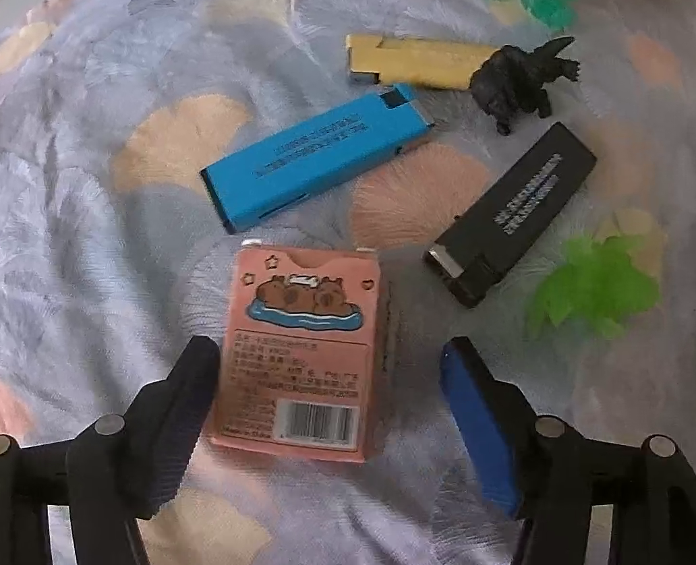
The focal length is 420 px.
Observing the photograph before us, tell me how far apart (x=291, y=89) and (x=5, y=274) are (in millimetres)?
137

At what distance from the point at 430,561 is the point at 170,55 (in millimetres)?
218

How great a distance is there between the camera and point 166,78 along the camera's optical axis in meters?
0.147

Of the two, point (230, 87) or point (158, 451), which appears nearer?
point (158, 451)

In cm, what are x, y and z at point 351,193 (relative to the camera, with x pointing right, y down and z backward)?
(0.1, -3.0, -13.8)

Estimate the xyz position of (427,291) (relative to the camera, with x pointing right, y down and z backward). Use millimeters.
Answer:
(25, 3, -130)

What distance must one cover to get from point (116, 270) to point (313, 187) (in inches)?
2.88

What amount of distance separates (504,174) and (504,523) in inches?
4.59

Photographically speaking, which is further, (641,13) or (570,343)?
(641,13)

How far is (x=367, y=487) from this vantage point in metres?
0.114

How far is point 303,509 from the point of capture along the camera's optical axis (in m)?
0.111

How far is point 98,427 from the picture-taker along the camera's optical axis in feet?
0.233

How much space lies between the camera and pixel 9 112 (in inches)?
5.45

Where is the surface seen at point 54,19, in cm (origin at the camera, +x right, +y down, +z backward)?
(-16.7, -14.6, -15.6)

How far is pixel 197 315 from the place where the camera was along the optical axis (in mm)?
124

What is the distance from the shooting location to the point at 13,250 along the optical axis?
12.3 cm

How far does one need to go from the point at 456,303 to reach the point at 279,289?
0.058 metres

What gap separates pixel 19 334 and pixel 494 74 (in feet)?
0.640

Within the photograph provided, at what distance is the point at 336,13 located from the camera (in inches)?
6.31

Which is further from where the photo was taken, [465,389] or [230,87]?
[230,87]

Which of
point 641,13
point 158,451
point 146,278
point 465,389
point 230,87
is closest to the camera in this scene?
point 158,451

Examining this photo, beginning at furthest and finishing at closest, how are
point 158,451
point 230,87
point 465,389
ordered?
point 230,87
point 465,389
point 158,451

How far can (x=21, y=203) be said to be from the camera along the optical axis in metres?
0.128
